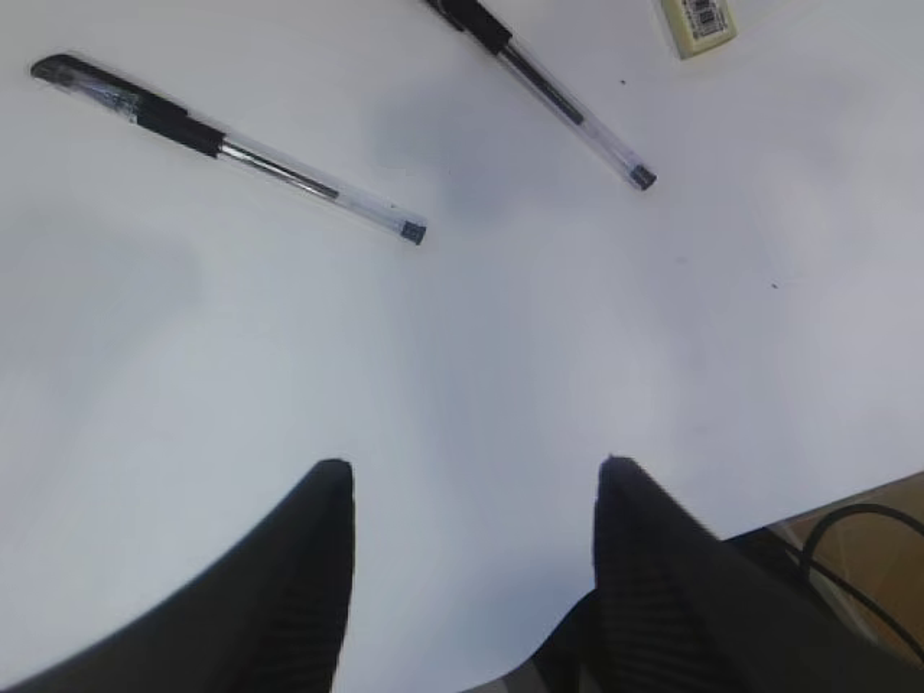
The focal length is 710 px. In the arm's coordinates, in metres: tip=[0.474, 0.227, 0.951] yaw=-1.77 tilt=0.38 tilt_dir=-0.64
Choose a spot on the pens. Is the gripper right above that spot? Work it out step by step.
Pens: at (230, 147)
Spot straight below the gripper: (400, 388)
Offset right in the image ≈ -0.066 m
Offset up in the image ≈ 0.093 m
Image right, in the arm's axes = (cos(yaw), sin(yaw)) = (cos(-1.77), sin(-1.77)) = (-0.198, -0.980)
Image up, in the arm's axes = (-sin(yaw), cos(yaw)) = (0.980, -0.198)
Move = offset right · image right + offset up · image up = -0.066 · (-0.198, -0.980) + 0.093 · (0.980, -0.198) = (0.104, 0.046) m
New position = tip + move = (0.474, 0.227) + (0.104, 0.046) = (0.578, 0.273) m
Length of the move = √(0.104² + 0.046²) = 0.114 m
Lined up (within 0.02 m)? 0.114 ≥ 0.02, so no
